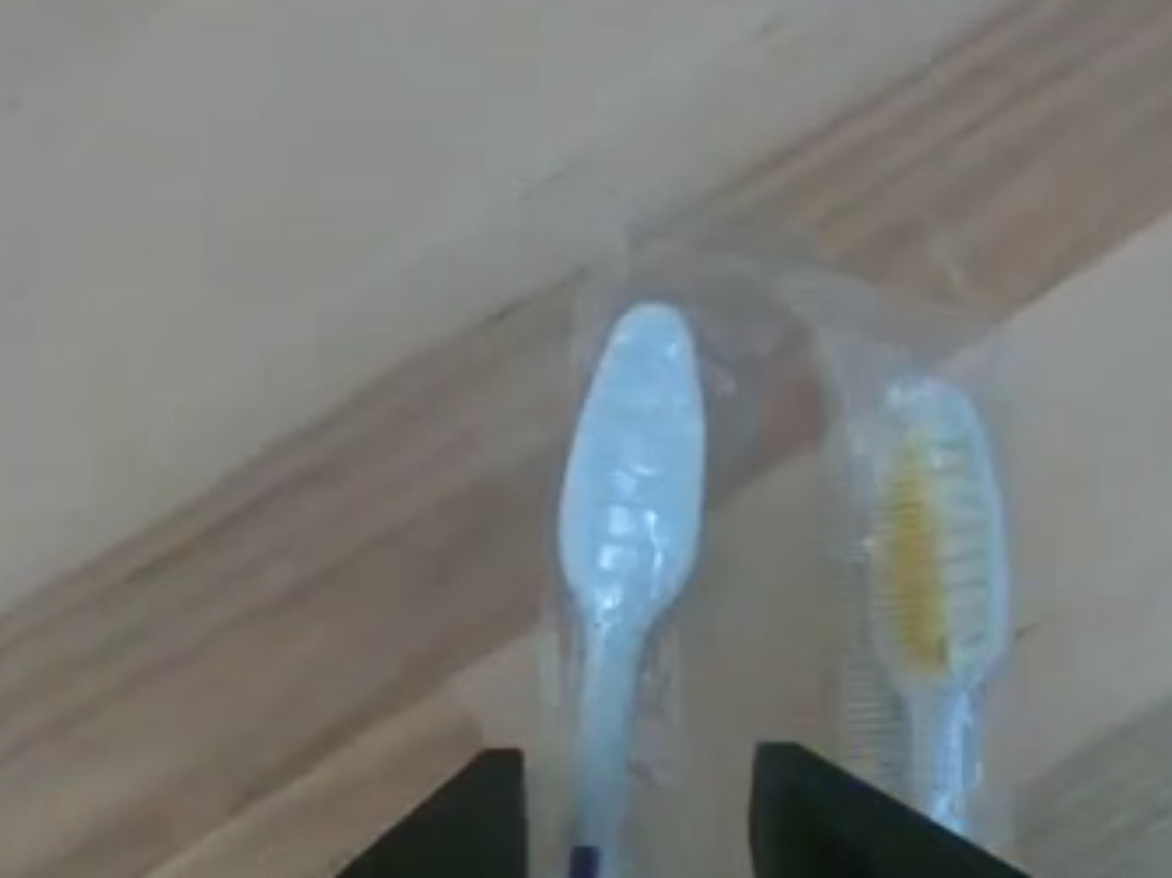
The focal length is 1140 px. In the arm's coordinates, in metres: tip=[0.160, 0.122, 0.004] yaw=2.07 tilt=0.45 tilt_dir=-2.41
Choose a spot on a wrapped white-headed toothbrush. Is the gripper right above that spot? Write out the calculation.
Wrapped white-headed toothbrush: pixel (627, 515)
Spot straight below the gripper: (655, 775)
Offset right in the picture ≈ -0.003 m
Offset up in the picture ≈ 0.029 m
Picture right, in the arm's axes = (cos(yaw), sin(yaw)) = (cos(2.07), sin(2.07)) = (-0.479, 0.878)
Picture up, in the arm's axes = (-sin(yaw), cos(yaw)) = (-0.878, -0.479)
Move = offset right × picture right + offset up × picture up = -0.003 × (-0.479, 0.878) + 0.029 × (-0.878, -0.479) = (-0.024, -0.017) m
Goal = tip + move = (0.160, 0.122) + (-0.024, -0.017) = (0.136, 0.105) m
Length of the move = √((-0.024)² + (-0.017)²) = 0.029 m
Lined up (within 0.02 m)? 0.029 ≥ 0.02, so no
